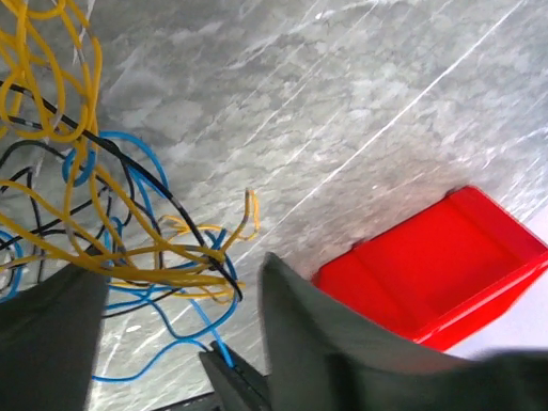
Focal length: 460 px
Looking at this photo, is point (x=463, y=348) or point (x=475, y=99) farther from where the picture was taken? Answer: point (x=463, y=348)
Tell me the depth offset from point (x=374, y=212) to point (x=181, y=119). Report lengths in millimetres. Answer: -163
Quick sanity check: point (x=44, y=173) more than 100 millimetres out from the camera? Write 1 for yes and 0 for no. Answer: 1
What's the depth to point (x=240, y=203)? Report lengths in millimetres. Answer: 233
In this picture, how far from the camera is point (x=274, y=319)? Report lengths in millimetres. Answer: 114
